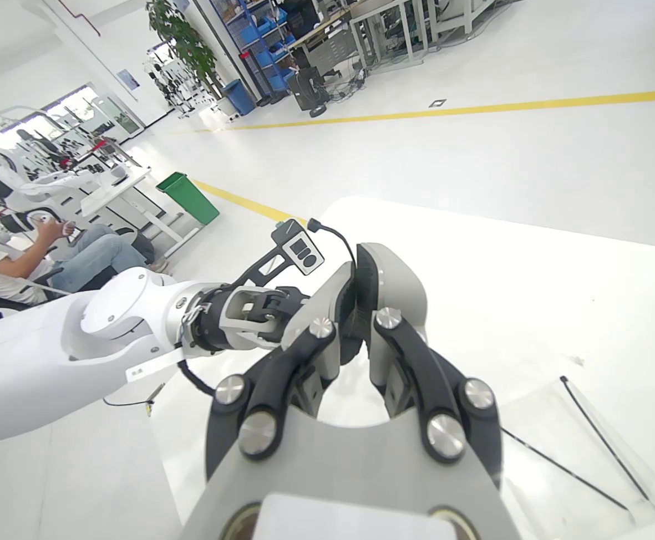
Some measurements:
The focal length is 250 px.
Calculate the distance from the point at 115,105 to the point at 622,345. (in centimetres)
Estimated: 733.7cm.

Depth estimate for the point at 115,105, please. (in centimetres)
Roughly 512.7cm.

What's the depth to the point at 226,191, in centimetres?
299.6cm from the camera.

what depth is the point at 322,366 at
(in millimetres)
It's 86mm away.

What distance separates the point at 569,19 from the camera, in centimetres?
Looks like 189.7cm.

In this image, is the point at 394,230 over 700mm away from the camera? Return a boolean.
false

